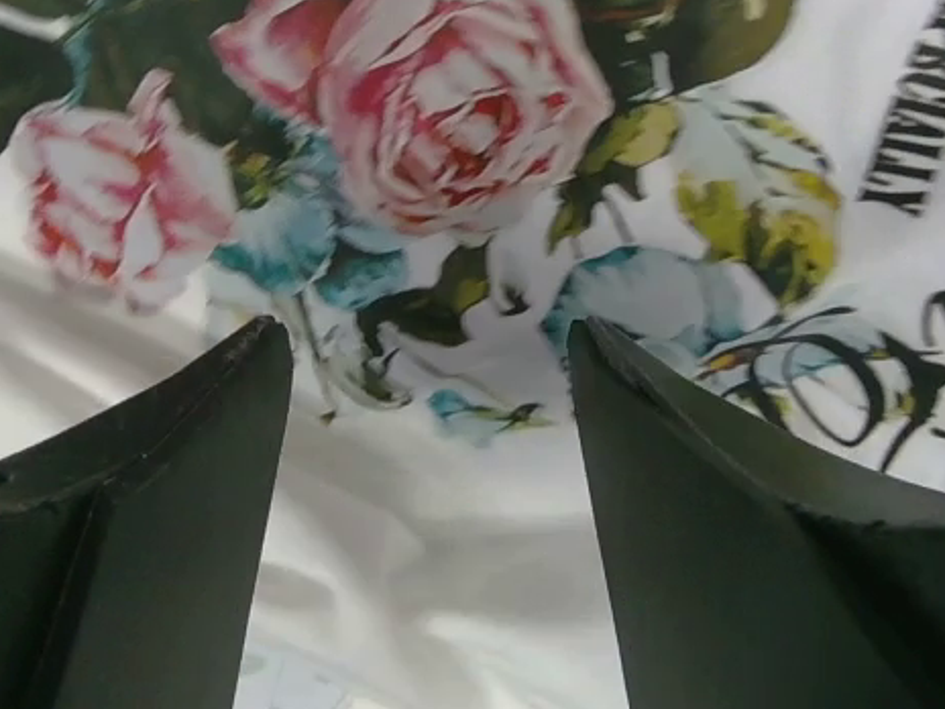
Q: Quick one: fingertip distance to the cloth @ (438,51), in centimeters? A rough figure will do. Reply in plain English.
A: The separation between the fingertips and the cloth @ (438,51) measures 5 cm.
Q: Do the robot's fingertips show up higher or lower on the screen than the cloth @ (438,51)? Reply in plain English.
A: The robot's fingertips are lower in the shot.
